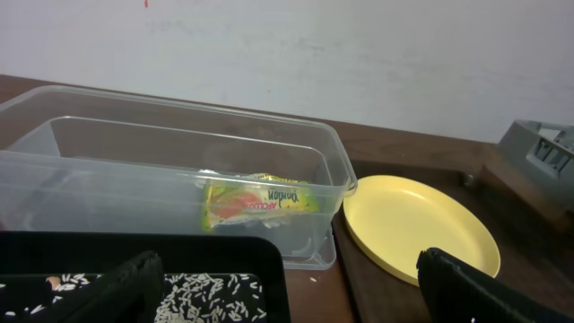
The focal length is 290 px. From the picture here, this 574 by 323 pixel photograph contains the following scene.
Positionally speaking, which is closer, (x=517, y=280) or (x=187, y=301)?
(x=187, y=301)

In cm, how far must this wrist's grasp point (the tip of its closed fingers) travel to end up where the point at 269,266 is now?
17.2

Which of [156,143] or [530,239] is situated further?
[530,239]

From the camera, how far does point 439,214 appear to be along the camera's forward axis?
0.396 m

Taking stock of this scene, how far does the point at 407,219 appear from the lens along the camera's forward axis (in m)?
0.378

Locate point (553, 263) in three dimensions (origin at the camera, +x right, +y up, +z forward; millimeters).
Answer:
(328, -125, 358)

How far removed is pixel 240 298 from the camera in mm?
248

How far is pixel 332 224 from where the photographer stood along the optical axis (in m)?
0.342

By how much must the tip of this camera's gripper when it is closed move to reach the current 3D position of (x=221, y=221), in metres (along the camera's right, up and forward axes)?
(-0.058, -0.018, 0.159)

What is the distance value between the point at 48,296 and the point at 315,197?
21.9 centimetres

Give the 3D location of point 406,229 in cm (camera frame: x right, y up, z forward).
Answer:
(14.7, -8.4, 36.2)

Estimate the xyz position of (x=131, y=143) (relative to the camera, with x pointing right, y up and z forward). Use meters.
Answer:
(-0.185, 0.022, 0.340)

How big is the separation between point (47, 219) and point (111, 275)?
23.2cm

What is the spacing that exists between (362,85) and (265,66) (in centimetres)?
19.7

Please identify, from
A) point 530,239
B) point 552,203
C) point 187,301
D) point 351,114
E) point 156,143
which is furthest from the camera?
point 351,114

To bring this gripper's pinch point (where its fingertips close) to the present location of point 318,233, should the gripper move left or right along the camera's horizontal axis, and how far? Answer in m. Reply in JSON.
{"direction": "right", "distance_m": 0.029}

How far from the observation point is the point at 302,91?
583 mm

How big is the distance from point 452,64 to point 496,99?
0.143 metres

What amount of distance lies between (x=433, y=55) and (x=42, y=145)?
626 millimetres

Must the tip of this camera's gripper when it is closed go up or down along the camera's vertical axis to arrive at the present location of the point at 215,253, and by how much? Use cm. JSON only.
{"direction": "down", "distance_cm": 4.6}

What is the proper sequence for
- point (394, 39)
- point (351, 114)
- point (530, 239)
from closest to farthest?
1. point (530, 239)
2. point (394, 39)
3. point (351, 114)

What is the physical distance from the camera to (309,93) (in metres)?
0.586

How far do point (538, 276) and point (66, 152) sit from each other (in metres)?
0.562

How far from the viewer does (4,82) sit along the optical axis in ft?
1.651

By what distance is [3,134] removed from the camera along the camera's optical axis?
249 millimetres

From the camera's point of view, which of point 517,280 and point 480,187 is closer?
point 517,280

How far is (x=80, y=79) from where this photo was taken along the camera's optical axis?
1.769ft
